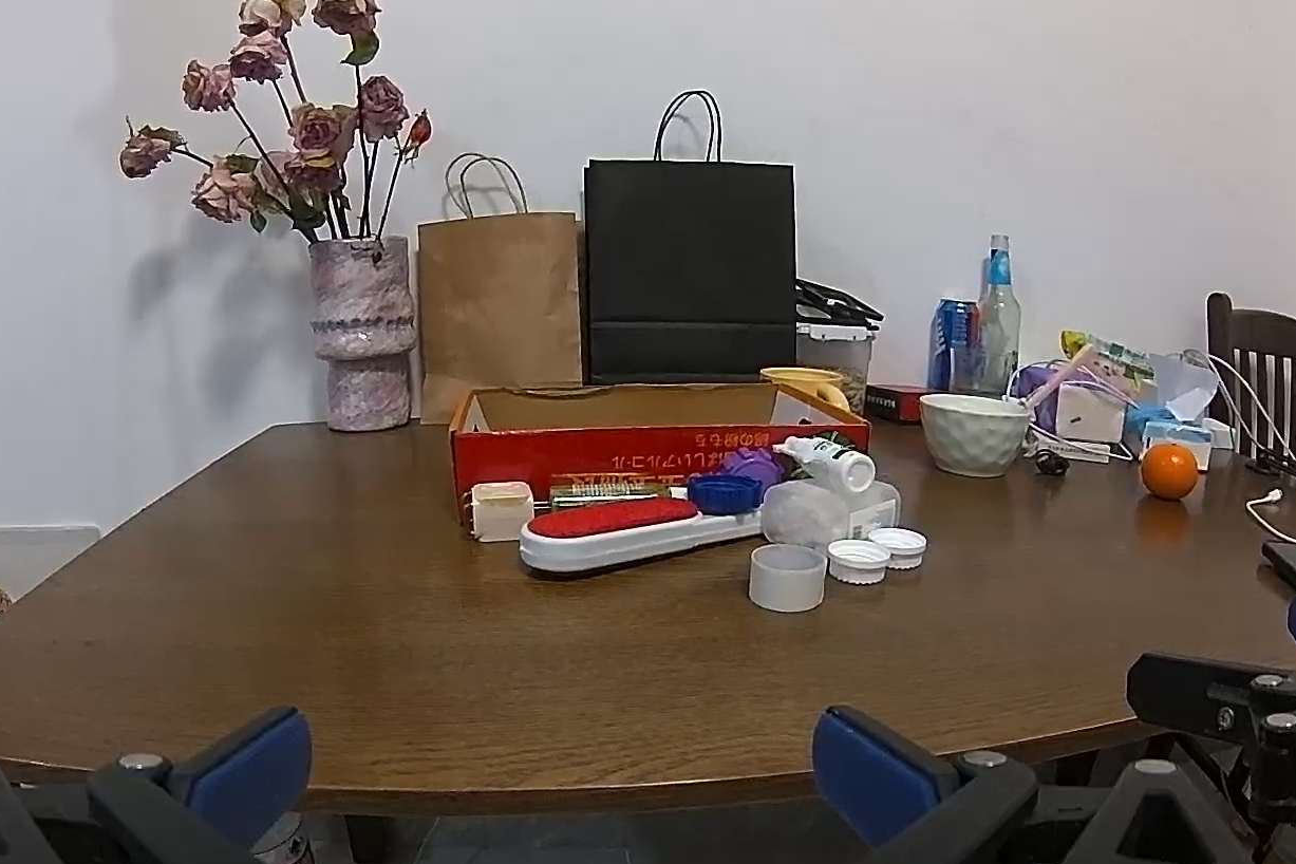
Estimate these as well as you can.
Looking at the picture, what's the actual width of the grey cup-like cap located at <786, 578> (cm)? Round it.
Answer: About 4 cm.
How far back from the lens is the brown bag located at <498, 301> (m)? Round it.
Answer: About 0.96 m.
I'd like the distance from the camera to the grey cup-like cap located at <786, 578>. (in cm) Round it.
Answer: About 44 cm.
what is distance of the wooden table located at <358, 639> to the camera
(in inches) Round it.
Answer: About 17 in.
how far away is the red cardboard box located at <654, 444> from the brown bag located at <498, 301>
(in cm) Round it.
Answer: About 45 cm.
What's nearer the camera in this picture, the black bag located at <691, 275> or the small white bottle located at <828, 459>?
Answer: The small white bottle.
